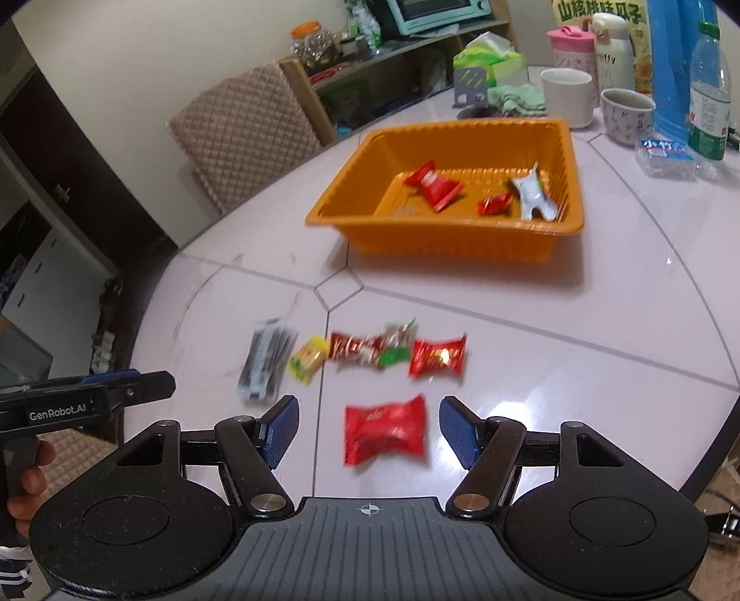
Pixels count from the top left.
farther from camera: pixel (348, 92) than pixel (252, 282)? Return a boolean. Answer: True
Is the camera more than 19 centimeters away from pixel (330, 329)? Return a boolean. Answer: True
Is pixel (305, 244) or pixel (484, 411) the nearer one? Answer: Pixel (484, 411).
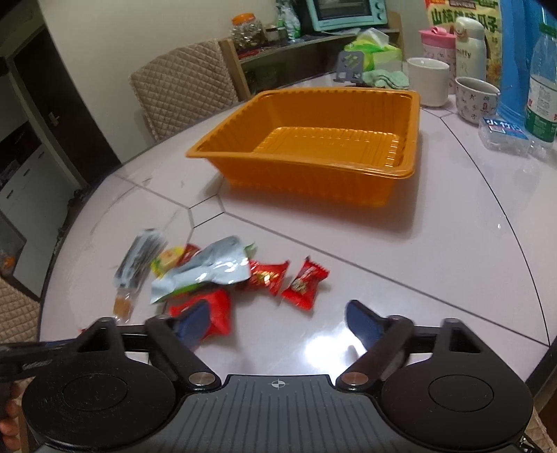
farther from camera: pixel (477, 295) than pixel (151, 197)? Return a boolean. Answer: False
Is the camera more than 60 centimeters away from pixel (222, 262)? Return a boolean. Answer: False
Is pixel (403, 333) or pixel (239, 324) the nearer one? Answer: Pixel (403, 333).
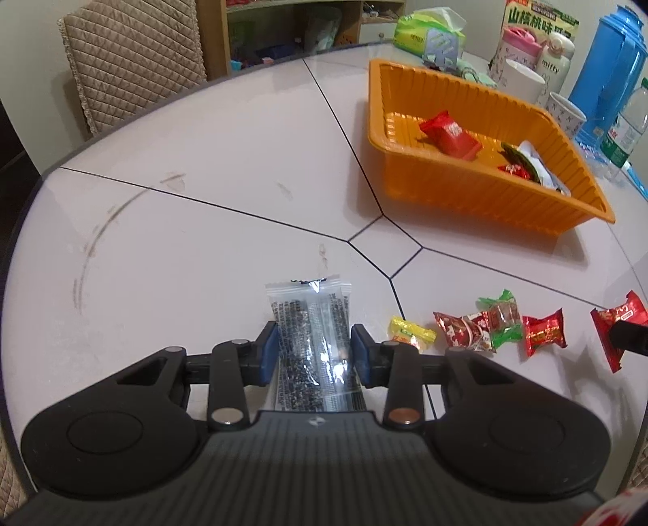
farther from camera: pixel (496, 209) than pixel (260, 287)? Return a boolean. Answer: True
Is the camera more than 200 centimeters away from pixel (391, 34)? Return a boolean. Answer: False
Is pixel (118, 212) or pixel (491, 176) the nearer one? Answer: Pixel (491, 176).
